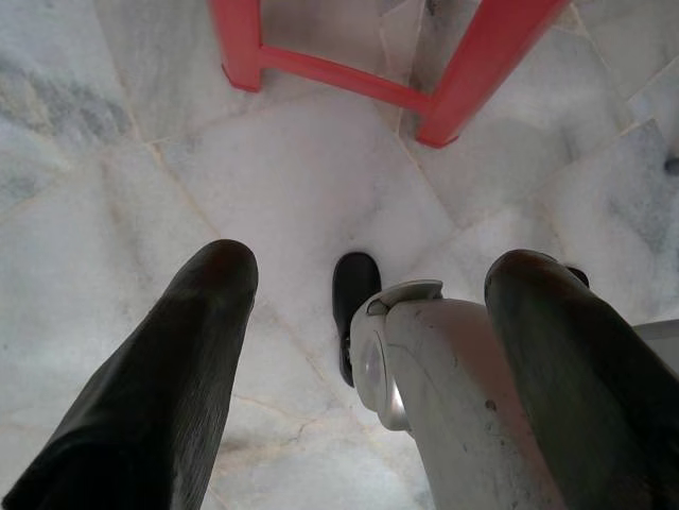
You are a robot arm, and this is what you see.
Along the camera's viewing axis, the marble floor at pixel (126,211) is 59 cm out.
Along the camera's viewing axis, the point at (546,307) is 8 cm out.
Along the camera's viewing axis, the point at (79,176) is 59 cm out.
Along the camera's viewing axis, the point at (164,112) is 59 cm out.
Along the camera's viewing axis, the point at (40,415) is 61 cm out.
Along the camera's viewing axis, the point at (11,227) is 59 cm out.
